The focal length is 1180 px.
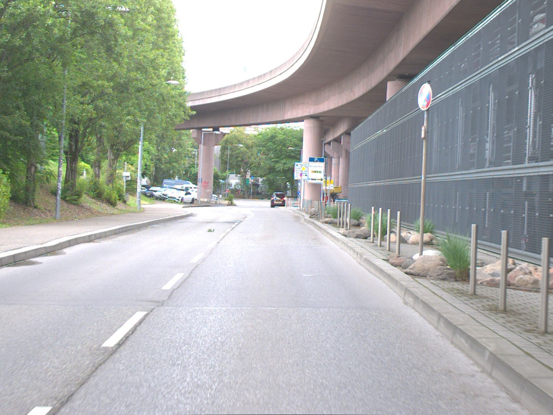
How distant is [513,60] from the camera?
2798cm

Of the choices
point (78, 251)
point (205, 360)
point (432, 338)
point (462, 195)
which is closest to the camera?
point (205, 360)

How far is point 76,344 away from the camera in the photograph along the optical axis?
11155 mm

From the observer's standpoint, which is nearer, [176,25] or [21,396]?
[21,396]

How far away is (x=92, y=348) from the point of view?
1103 centimetres

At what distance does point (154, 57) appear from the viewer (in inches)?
2342

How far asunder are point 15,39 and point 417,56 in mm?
27494

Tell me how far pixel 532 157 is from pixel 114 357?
16637 millimetres

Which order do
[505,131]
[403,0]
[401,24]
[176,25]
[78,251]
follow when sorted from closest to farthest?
[78,251] < [505,131] < [403,0] < [401,24] < [176,25]

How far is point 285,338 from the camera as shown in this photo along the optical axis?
1191 centimetres

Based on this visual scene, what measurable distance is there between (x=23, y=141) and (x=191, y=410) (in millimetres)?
37131

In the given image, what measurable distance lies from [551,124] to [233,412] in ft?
54.4

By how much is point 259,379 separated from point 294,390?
673 mm

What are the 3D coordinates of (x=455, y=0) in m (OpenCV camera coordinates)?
(6.64, -7.63, 44.06)

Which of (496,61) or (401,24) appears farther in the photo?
(401,24)

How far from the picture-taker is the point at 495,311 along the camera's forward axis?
43.8ft

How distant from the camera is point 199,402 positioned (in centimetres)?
839

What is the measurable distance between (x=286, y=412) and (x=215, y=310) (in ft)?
21.2

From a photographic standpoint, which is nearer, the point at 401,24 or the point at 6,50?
the point at 6,50

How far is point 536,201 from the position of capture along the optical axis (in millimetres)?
24685

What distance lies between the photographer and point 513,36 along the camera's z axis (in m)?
28.0

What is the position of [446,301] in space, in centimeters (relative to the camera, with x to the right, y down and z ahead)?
(201, 111, 1408)

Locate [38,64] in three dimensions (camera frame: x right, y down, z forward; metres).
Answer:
(-8.80, -5.24, 43.81)
